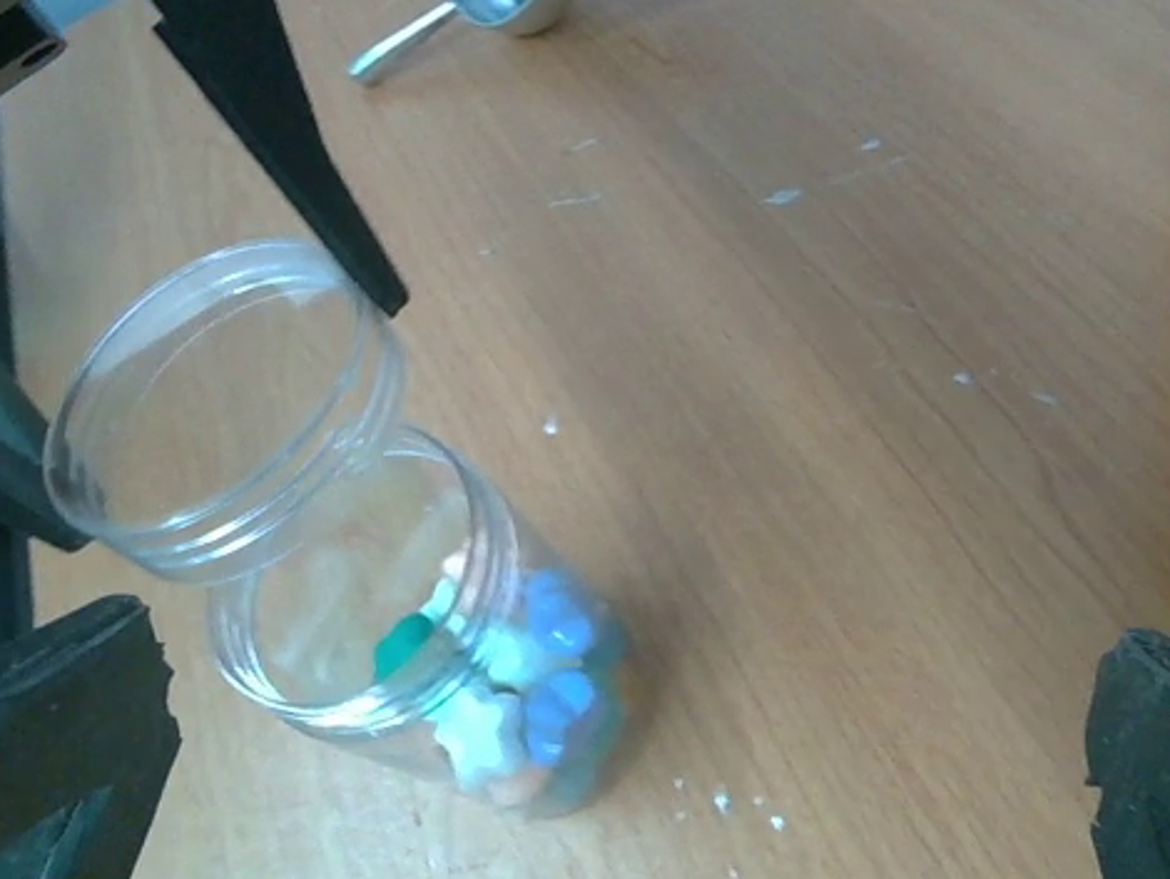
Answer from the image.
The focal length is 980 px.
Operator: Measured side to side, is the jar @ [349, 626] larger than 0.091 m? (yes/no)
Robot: No.
